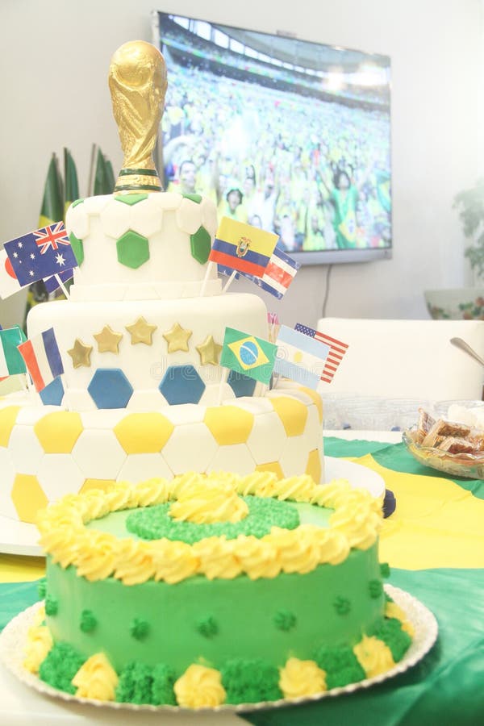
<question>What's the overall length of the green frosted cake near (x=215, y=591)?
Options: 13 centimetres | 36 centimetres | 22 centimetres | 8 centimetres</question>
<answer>22 centimetres</answer>
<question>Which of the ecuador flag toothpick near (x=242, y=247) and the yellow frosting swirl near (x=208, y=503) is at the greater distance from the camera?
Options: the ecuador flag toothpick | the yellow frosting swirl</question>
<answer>the ecuador flag toothpick</answer>
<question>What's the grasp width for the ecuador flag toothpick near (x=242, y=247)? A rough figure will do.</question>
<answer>6 centimetres.</answer>
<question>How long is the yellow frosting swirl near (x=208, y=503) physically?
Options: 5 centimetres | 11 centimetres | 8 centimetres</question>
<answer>5 centimetres</answer>
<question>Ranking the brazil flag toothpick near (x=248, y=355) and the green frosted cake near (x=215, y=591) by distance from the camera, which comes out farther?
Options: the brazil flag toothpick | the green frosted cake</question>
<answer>the brazil flag toothpick</answer>
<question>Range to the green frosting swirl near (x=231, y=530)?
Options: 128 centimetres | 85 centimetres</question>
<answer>85 centimetres</answer>
